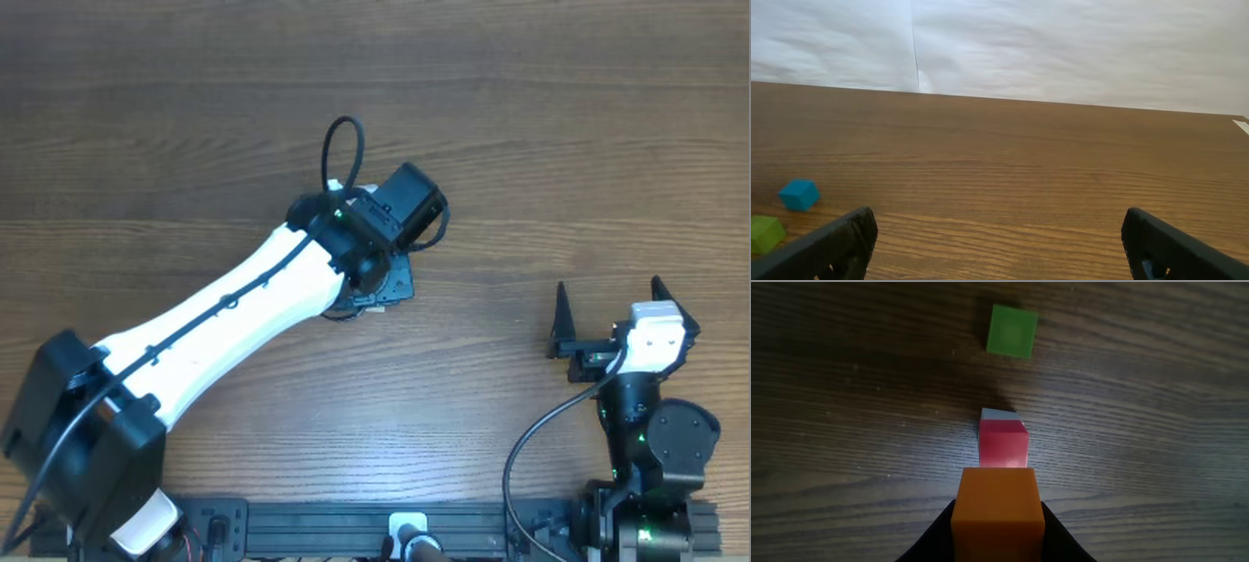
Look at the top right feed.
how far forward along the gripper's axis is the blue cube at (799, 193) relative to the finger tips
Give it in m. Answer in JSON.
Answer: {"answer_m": 0.160}
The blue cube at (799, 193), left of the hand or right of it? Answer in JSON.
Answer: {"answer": "left"}
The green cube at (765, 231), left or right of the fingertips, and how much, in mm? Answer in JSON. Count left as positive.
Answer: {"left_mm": 237}
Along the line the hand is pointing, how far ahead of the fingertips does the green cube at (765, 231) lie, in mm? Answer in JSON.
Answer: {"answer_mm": 104}
